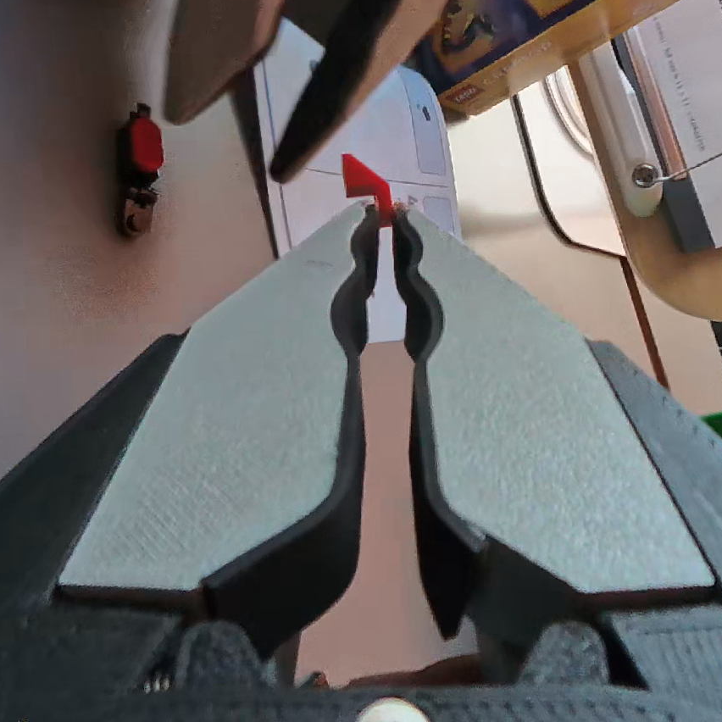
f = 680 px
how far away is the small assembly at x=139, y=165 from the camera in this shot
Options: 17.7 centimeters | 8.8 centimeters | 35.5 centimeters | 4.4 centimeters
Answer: 17.7 centimeters
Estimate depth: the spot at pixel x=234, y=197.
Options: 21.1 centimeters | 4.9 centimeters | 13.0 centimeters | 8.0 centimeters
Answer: 21.1 centimeters
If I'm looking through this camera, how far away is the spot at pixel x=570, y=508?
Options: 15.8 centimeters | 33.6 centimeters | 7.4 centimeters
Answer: 7.4 centimeters
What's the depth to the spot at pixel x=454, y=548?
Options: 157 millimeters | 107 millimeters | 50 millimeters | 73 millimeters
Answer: 73 millimeters
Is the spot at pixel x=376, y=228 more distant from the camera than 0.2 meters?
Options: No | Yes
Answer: No
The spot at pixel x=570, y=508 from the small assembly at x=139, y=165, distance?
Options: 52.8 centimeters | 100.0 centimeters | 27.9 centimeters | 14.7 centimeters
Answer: 14.7 centimeters
